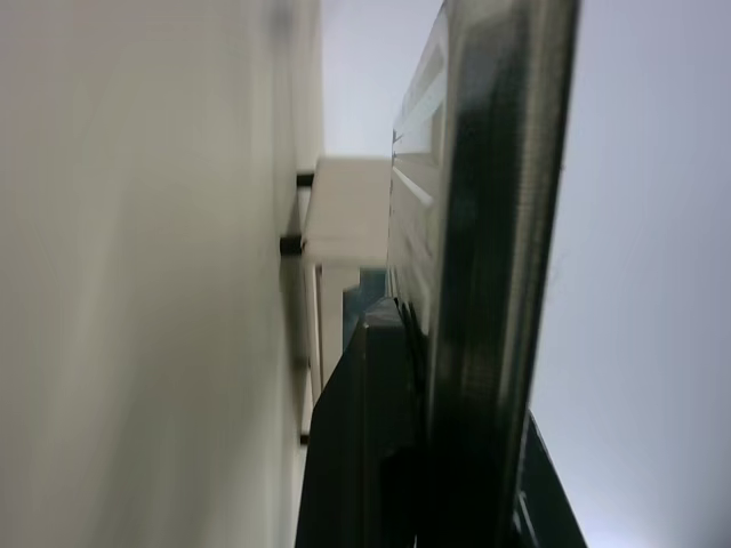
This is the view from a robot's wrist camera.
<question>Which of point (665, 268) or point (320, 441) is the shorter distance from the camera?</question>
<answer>point (320, 441)</answer>
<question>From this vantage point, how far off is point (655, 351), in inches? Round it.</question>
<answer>30</answer>
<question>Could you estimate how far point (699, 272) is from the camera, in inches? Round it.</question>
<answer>29</answer>
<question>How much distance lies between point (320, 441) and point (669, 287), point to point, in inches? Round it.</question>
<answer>33</answer>
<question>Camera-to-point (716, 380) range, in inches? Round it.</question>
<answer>31</answer>
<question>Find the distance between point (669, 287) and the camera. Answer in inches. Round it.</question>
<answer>29</answer>
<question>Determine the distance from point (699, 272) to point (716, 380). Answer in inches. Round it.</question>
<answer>8</answer>
